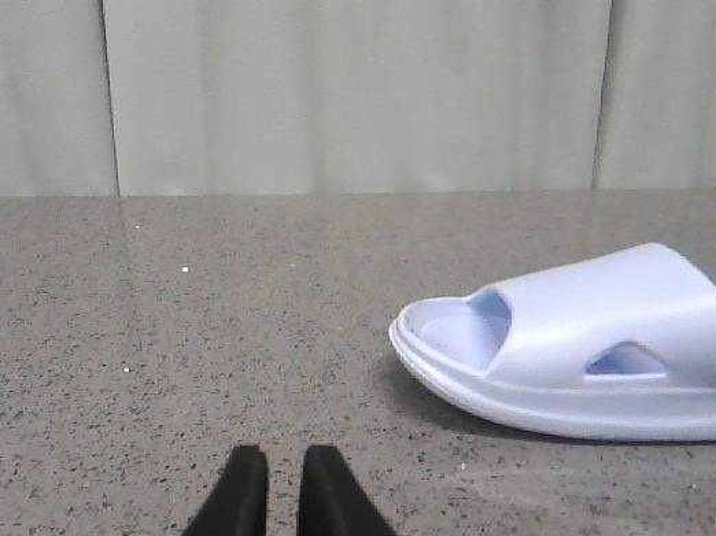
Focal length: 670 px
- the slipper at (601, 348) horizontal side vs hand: right
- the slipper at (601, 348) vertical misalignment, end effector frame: down: 3.8 cm
